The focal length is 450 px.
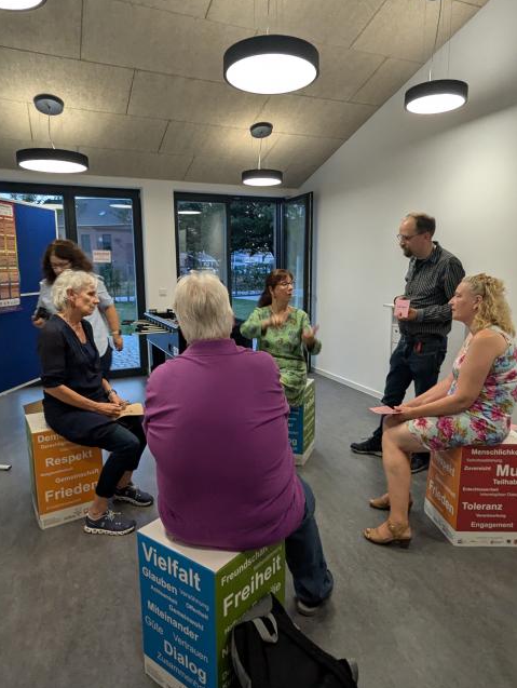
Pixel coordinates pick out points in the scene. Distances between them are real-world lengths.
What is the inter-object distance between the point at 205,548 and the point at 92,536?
122cm

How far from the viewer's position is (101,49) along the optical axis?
3.14 m

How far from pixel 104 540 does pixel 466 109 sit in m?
3.76

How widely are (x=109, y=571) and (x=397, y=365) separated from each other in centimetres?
215

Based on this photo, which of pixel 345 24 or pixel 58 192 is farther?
pixel 58 192

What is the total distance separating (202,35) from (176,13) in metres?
0.24

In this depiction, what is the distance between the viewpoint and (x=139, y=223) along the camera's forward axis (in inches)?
210

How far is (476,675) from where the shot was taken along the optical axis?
1.48 m

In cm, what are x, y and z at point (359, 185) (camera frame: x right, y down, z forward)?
(105, -165, 462)

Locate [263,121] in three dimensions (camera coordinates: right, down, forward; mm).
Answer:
(51, -2106, 4212)

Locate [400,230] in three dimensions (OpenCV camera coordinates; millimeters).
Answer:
(912, -726, 2849)

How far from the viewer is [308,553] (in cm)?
165

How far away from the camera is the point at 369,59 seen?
355 cm

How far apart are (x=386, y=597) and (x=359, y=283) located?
3400mm

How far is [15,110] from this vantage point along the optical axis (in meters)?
3.65

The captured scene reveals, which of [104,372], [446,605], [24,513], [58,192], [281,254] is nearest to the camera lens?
[446,605]

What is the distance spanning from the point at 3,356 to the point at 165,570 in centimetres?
271

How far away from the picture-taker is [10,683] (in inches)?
57.5

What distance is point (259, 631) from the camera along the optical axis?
1240mm

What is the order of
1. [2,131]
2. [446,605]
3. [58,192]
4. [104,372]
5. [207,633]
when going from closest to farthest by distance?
1. [207,633]
2. [446,605]
3. [104,372]
4. [2,131]
5. [58,192]

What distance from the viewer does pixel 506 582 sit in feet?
6.28

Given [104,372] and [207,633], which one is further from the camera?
[104,372]

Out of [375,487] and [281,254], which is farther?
[281,254]
